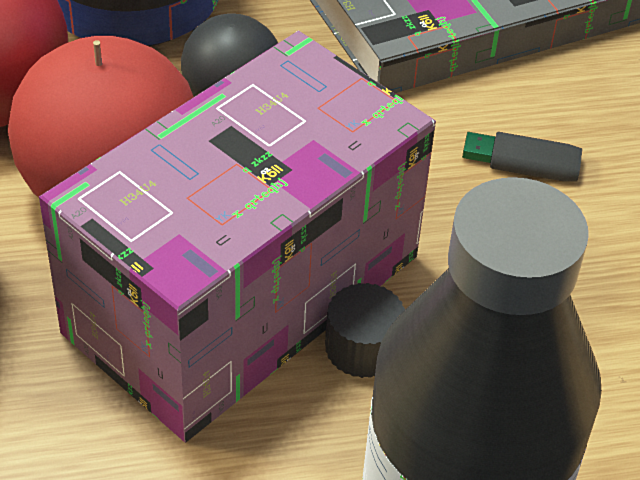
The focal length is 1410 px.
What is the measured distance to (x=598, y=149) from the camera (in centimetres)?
59.4

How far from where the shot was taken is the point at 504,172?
1.910 ft

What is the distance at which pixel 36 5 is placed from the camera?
1.816 ft

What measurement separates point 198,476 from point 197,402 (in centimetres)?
2.6

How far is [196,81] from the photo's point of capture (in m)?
0.57

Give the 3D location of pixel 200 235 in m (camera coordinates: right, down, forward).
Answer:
(-0.038, -0.001, 0.453)

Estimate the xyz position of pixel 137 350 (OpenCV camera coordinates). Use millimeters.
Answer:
(-61, 37, 473)

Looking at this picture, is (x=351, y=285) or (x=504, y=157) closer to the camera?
(x=351, y=285)

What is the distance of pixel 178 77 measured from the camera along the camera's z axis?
0.53 metres

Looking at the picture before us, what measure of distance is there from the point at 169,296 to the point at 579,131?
236 mm

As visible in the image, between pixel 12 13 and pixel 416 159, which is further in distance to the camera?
pixel 12 13

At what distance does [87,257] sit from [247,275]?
0.175ft

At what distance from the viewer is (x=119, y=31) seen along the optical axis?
0.61 meters

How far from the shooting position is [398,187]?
19.74 inches

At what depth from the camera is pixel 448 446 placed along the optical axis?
337 millimetres

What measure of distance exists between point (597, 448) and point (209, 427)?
0.446 ft

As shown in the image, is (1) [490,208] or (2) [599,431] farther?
(2) [599,431]
